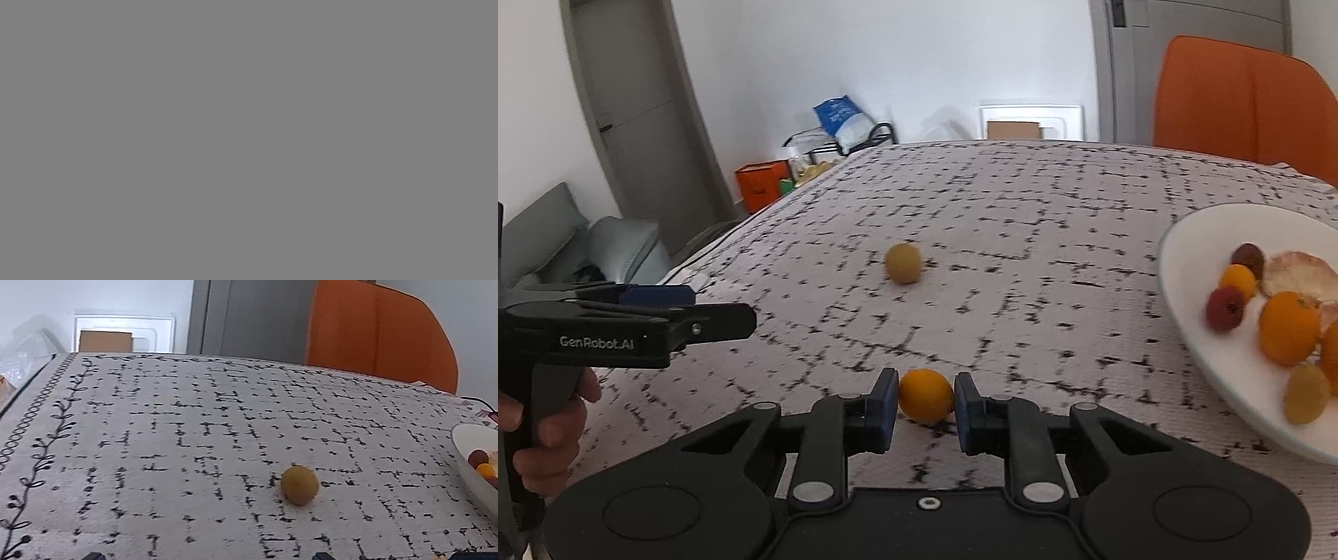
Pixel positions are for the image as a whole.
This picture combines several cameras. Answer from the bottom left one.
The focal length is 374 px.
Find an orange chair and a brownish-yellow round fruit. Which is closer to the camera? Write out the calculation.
Orange chair: pixel (380, 330), depth: about 79.1 cm
Brownish-yellow round fruit: pixel (300, 484), depth: about 24.8 cm
Depths: 24.8 < 79.1
Closer: brownish-yellow round fruit
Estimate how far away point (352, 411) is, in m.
0.41
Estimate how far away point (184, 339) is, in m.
1.63
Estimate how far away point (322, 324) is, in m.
0.69
